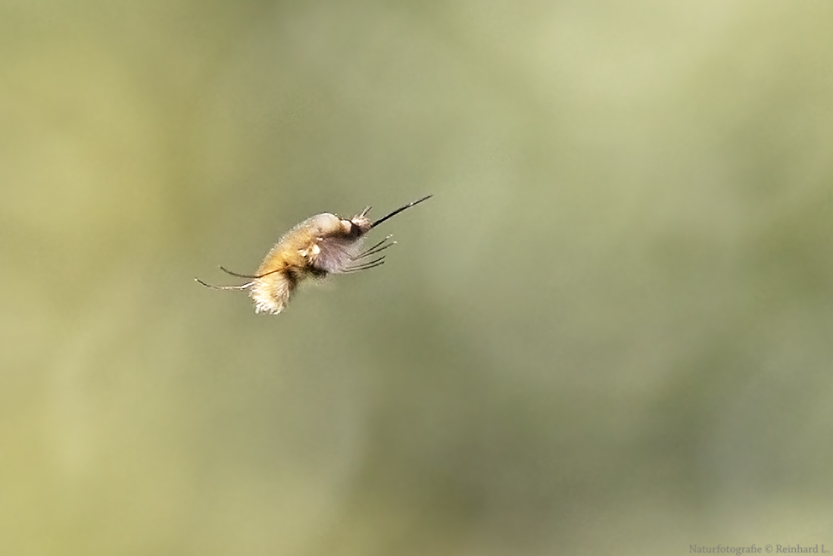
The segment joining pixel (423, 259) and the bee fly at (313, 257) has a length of 1.2 inches.
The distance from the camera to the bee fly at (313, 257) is 3.4 inches.
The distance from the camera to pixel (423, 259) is 4.5 inches.
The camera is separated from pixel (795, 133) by 4.4 inches.
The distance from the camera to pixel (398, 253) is 4.5 inches.
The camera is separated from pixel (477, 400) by 4.5 inches.
